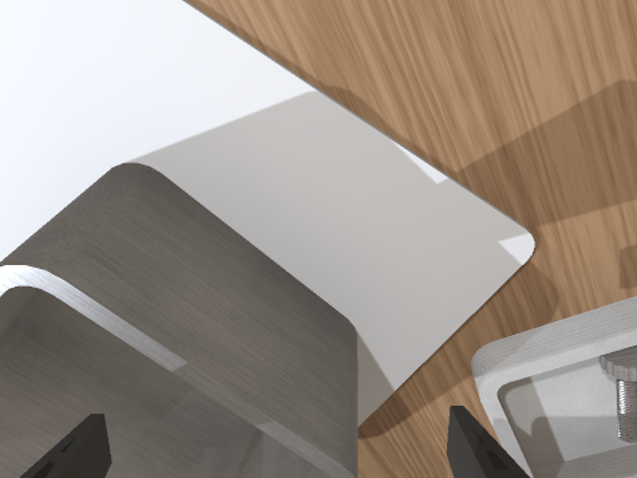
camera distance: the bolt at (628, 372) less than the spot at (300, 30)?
no
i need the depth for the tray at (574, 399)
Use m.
Roughly 0.212m.
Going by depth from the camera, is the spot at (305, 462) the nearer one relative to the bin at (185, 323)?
no
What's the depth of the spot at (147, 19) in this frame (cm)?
Close to 15.2cm.
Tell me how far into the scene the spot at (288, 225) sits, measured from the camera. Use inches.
Its depth is about 7.2in.
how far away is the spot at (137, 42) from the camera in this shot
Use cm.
About 15.5cm.
